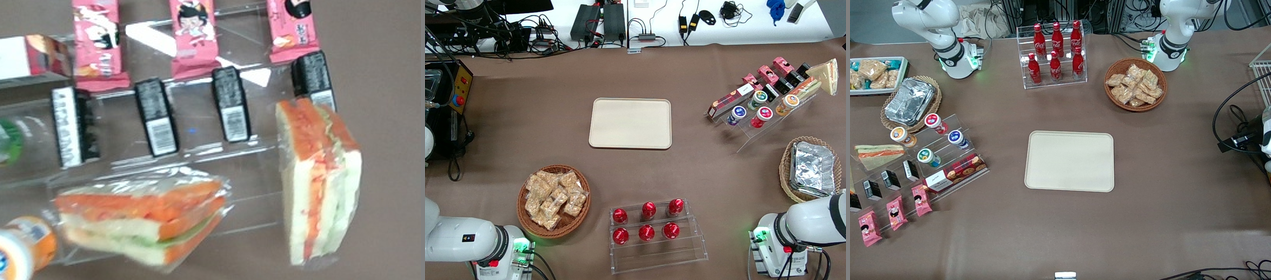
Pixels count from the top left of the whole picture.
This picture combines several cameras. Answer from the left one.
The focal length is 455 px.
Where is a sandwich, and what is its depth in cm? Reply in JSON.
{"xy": [315, 179], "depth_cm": 33.0}
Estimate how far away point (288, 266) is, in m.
0.584
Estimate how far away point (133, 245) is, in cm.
33.3
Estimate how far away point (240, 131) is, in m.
0.428
